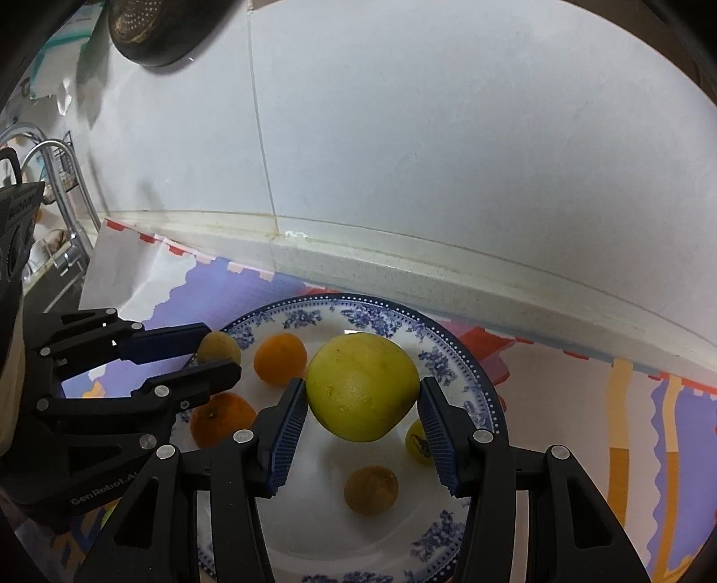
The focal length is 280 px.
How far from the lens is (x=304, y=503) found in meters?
0.119

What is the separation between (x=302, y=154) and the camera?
174 millimetres

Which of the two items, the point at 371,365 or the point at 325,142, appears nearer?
the point at 371,365

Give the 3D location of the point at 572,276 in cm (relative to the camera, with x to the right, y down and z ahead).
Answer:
(14.7, -2.2, 15.2)

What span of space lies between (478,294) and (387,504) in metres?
0.143

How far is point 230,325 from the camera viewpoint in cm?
19.8

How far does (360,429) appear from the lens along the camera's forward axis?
3.93 inches

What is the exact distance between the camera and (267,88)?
14.1 centimetres

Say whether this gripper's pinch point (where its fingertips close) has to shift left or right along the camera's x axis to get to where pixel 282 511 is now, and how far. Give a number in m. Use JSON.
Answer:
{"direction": "left", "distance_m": 0.045}

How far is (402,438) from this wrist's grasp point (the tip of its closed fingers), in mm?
47

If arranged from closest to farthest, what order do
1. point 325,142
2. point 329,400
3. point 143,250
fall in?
point 329,400
point 325,142
point 143,250

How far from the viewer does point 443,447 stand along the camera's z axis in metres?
0.079

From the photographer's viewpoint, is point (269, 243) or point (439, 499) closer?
point (439, 499)

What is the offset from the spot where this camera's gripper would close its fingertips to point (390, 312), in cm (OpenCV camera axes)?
(1.9, -3.3, 7.5)

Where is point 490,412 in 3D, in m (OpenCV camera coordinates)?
(0.075, 0.061, 0.142)

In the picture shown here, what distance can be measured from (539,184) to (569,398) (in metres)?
0.145

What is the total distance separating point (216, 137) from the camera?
184 millimetres

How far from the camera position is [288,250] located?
0.225 metres

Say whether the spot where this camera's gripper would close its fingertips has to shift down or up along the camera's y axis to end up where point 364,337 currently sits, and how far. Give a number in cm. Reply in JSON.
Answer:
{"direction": "up", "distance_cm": 2.4}

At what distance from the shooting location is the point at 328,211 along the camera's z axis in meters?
0.201

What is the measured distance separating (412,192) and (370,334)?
103mm

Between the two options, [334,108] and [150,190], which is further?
[150,190]

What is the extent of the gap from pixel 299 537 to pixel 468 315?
0.183m

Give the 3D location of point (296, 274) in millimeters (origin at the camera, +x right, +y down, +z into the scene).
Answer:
(-58, -30, 239)

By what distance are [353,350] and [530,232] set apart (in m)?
0.135

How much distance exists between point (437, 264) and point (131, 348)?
0.204 m

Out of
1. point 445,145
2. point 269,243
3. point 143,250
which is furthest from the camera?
point 143,250
